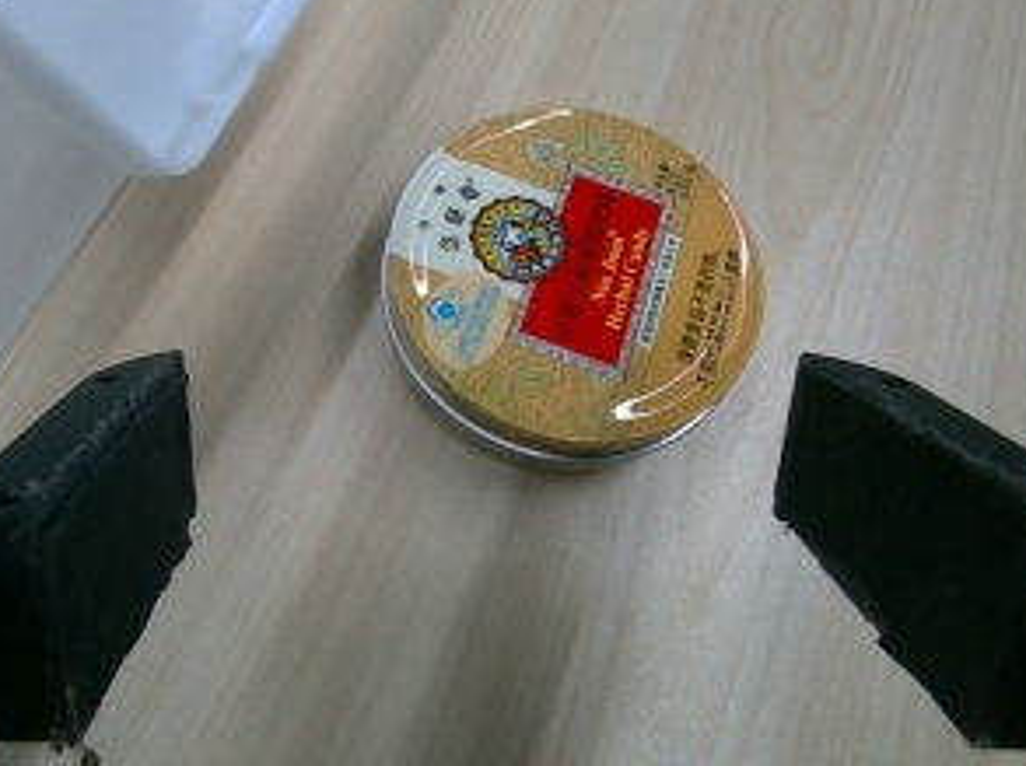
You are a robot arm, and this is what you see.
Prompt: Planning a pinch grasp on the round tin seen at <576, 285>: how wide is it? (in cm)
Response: 7.0 centimeters or so.

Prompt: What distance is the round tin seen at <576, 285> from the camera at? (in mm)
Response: Close to 138 millimeters.

